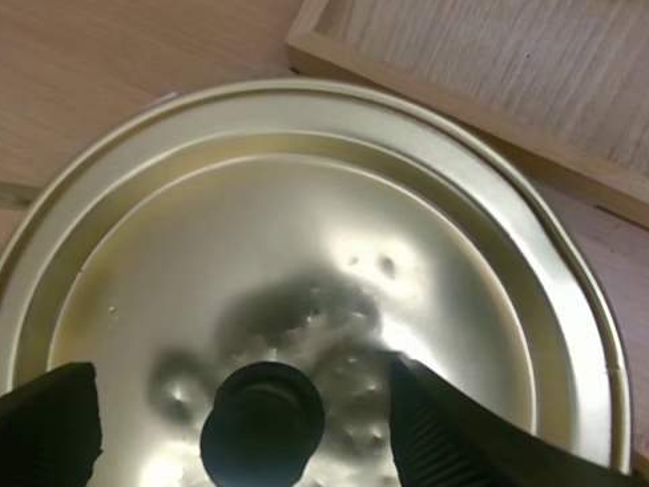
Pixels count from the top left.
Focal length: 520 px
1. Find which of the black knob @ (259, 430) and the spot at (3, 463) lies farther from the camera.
the black knob @ (259, 430)
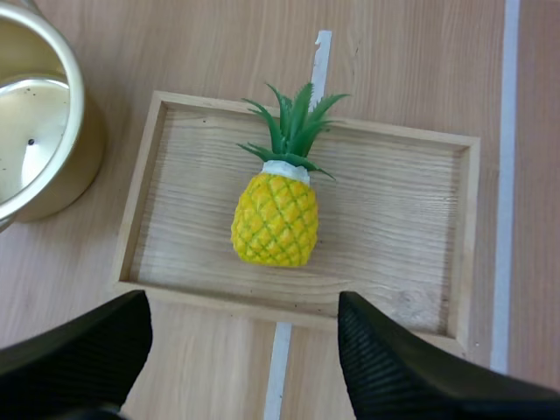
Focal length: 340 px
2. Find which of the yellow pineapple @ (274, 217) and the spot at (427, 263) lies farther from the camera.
the spot at (427, 263)
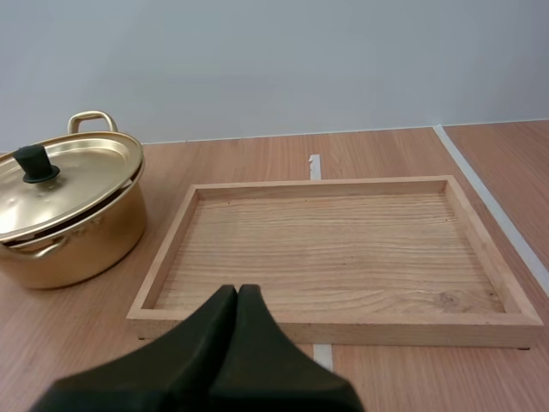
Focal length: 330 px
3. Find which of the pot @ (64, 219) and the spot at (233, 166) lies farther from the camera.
the spot at (233, 166)
